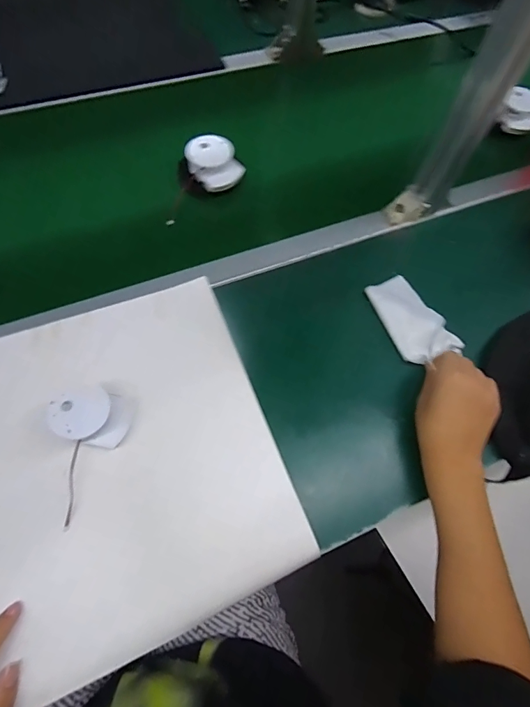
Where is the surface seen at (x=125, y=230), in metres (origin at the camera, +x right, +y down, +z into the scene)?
(-0.197, -0.173, 0.563)

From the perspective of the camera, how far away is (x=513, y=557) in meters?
0.709

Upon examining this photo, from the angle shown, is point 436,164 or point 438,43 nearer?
point 436,164

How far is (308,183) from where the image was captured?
958mm

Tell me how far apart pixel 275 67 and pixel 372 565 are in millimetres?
1032

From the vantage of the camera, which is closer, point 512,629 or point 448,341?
point 512,629

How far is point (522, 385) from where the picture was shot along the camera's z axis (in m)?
0.486

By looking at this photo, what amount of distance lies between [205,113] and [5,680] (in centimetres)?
86.4

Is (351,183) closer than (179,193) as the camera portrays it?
No

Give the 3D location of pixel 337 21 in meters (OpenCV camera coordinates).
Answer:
(0.152, -0.692, 0.832)

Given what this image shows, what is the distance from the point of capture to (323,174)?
954 mm

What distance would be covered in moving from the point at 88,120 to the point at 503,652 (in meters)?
0.919

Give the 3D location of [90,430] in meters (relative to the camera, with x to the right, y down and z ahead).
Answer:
(-0.188, 0.083, 0.430)

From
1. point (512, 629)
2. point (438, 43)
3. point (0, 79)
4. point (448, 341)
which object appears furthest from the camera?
point (438, 43)

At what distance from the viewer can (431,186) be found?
567 millimetres

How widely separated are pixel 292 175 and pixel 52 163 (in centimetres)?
50.4

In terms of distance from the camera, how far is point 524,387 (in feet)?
1.590

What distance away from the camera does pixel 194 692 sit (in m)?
0.387

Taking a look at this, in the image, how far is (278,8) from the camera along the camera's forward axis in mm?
856

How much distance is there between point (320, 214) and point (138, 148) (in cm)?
45.6

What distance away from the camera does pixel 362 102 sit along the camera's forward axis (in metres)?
0.877

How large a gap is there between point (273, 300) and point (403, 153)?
26.66 inches

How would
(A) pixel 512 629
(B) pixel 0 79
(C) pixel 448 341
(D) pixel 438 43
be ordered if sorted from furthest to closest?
(D) pixel 438 43 > (B) pixel 0 79 > (C) pixel 448 341 > (A) pixel 512 629
